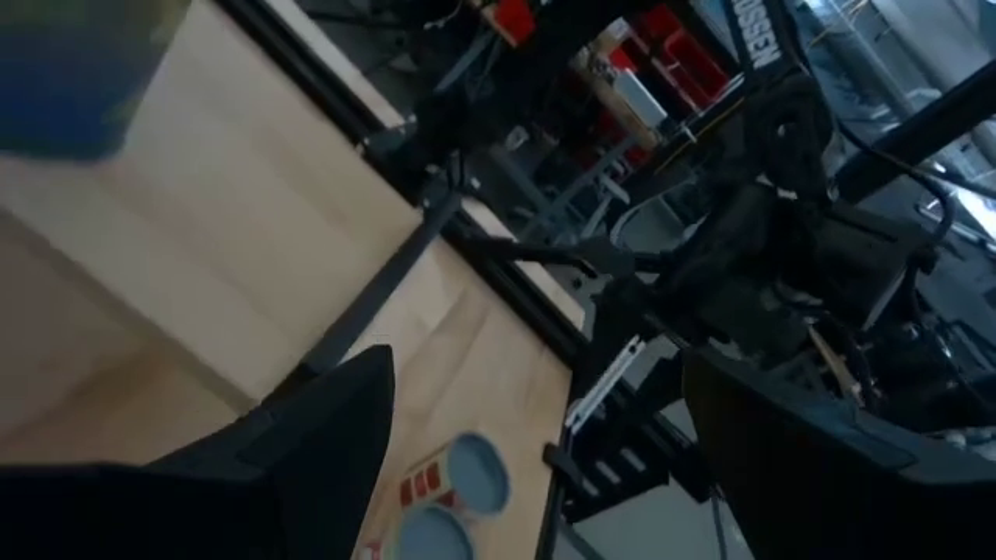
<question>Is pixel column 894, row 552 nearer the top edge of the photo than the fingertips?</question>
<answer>No.</answer>
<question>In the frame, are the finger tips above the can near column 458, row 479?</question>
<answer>Yes.</answer>
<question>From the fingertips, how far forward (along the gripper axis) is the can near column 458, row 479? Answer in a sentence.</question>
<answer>Measured along the approach axis, the fingertips are short of the can near column 458, row 479 by 7.9 inches.</answer>
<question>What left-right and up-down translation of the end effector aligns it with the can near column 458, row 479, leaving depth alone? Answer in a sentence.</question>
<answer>In its own frame, the gripper should go toward the can near column 458, row 479 by 1.7 inches to the left and 8.0 inches down.</answer>
